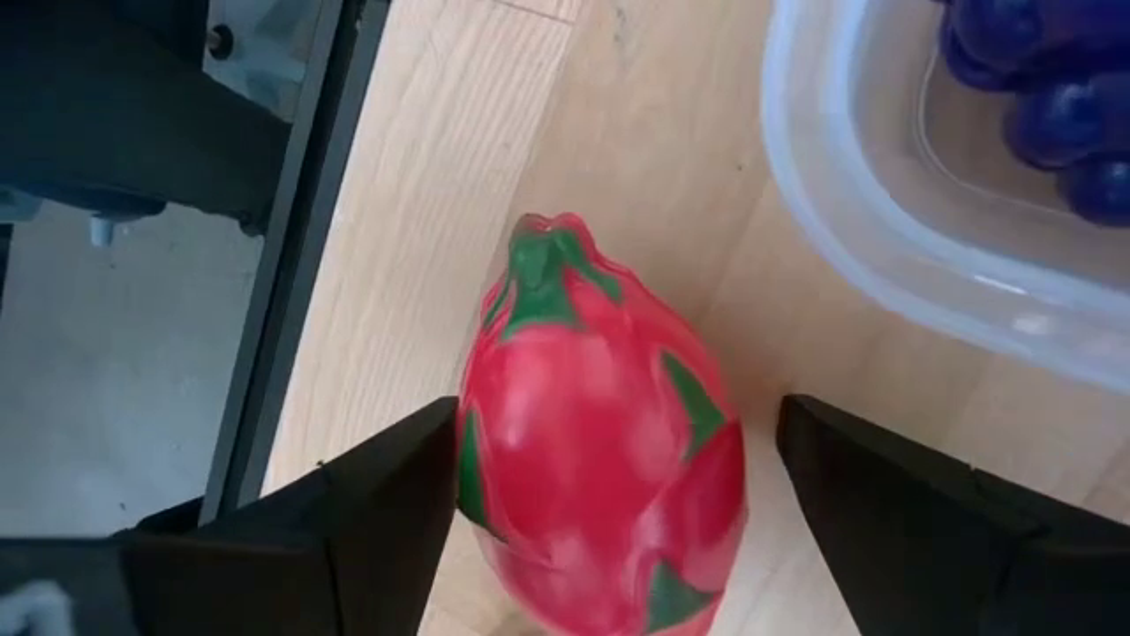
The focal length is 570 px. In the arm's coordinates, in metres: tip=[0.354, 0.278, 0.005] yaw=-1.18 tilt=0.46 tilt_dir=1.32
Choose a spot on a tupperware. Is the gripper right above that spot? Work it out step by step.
Tupperware: pixel (919, 230)
Where the gripper would land: (623, 418)
Offset right in the image: about 0.049 m
Offset up in the image: about 0.035 m
Image right, in the arm's axes = (cos(yaw), sin(yaw)) = (cos(-1.18), sin(-1.18)) = (0.381, -0.925)
Image up, in the arm's axes = (-sin(yaw), cos(yaw)) = (0.925, 0.381)
Move = offset right * image right + offset up * image up = 0.049 * (0.381, -0.925) + 0.035 * (0.925, 0.381) = (0.051, -0.032) m
New position = tip + move = (0.354, 0.278) + (0.051, -0.032) = (0.405, 0.246) m
Length of the move = sqrt(0.051^2 + (-0.032)^2) = 0.060 m
Lined up (within 0.02 m)? 0.060 >= 0.02, so no
